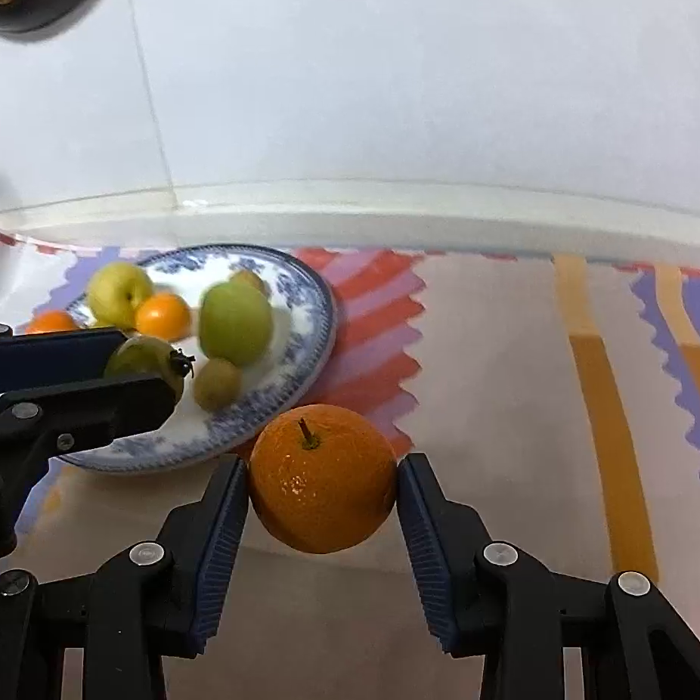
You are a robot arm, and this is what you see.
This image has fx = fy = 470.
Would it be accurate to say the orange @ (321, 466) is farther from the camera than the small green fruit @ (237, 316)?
no
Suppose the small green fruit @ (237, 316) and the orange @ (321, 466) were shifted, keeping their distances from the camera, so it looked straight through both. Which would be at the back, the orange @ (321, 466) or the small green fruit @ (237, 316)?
the small green fruit
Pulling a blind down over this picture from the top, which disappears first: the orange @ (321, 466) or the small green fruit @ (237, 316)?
the small green fruit
